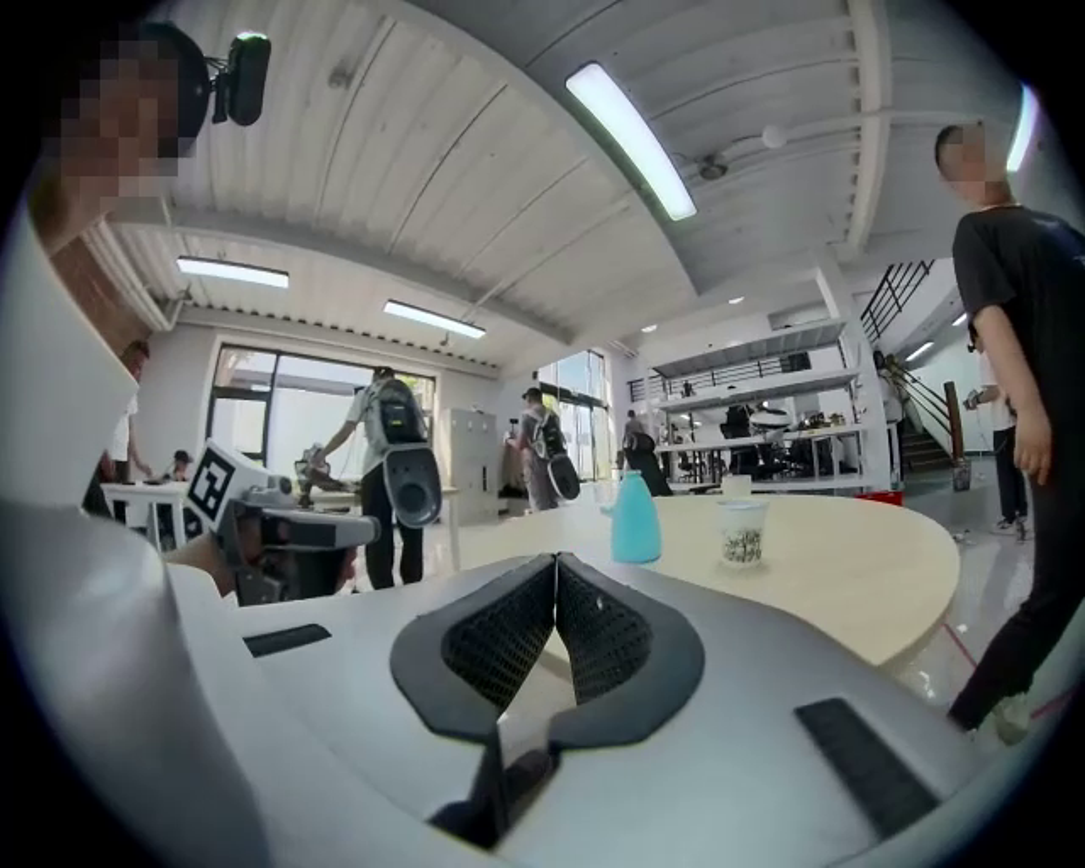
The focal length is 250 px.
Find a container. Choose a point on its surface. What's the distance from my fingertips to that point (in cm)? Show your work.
Where the fingertips would meet: pixel (536, 551), depth ≈ 10.7 cm
Container: pixel (638, 519), depth ≈ 37.8 cm
Forward = object depth − fingertip depth = 37.8 − 10.7 = 27.1 cm
Right of the fingertips ≈ 14.2 cm
Down from the fingertips ≈ 8.5 cm
Total distance = √(forward² + right² + down²) = √(27.1² + 14.2² + 8.5²) = 31.8 cm
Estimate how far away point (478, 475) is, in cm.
413.7
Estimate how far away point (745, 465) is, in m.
2.40
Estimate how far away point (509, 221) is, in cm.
177.0
